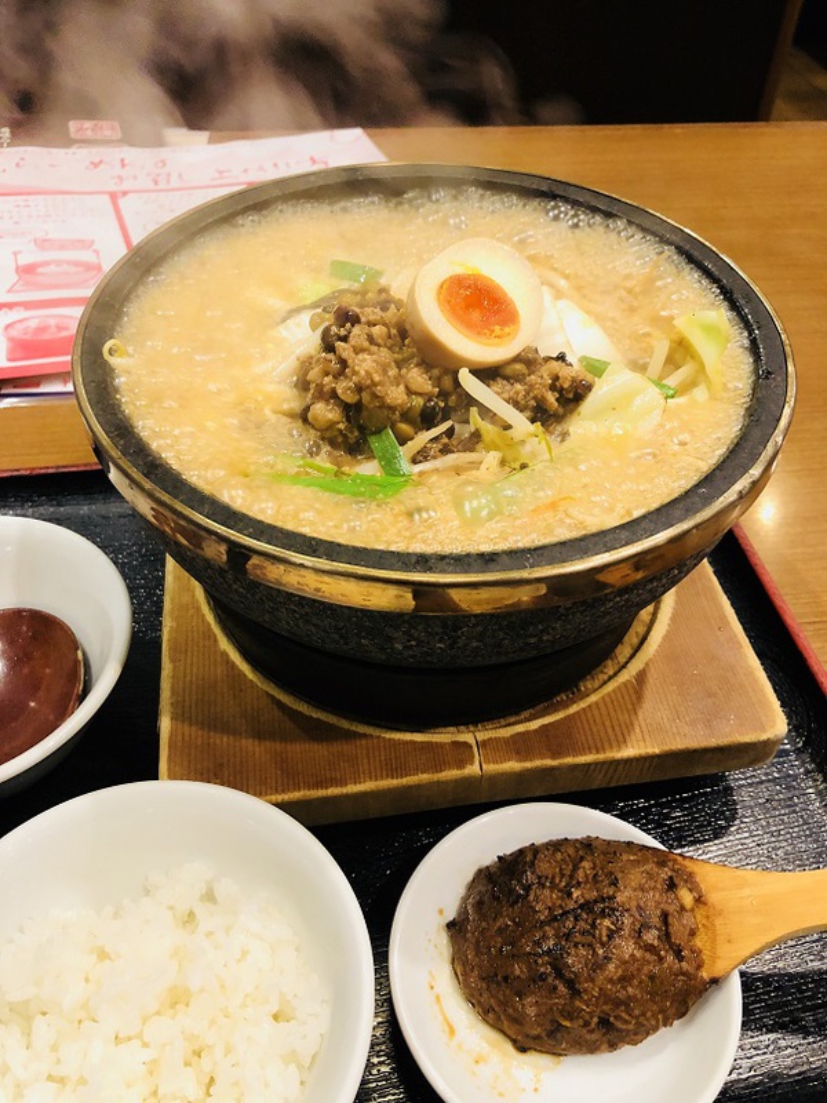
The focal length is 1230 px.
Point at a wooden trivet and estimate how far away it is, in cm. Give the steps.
Pixel: (524, 754)
Endpoints: (160, 732), (778, 705)
Size in pixels = √((778 − 160)² + (732 − 705)²) = 619 px
Actual size ≈ 19.1 cm
Distance = focal length × actual size / size in pixels = 1230 × 19.1 / 619 = 38.0 cm
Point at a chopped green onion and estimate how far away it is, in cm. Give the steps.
Pixel: (339, 480)
Endpoints: (269, 472), (404, 488)
Size in pixels = √((404 − 269)² + (488 − 472)²) = 136 px
Actual size ≈ 3.9 cm
Distance = focal length × actual size / size in pixels = 1230 × 3.9 / 136 = 35.3 cm
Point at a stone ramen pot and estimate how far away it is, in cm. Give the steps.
Pixel: (426, 600)
Endpoints: (123, 495), (724, 528)
Size in pixels = √((724 − 123)² + (528 − 495)²) = 602 px
Actual size ≈ 16.3 cm
Distance = focal length × actual size / size in pixels = 1230 × 16.3 / 602 = 33.3 cm
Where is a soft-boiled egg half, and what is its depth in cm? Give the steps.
Pixel: (474, 305)
Endpoints: (412, 338), (535, 272)
Size in pixels = √((535 − 412)² + (338 − 272)²) = 140 px
Actual size ≈ 4.3 cm
Distance = focal length × actual size / size in pixels = 1230 × 4.3 / 140 = 37.8 cm
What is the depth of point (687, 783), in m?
0.392
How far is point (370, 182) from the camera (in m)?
0.465
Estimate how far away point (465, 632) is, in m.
0.321
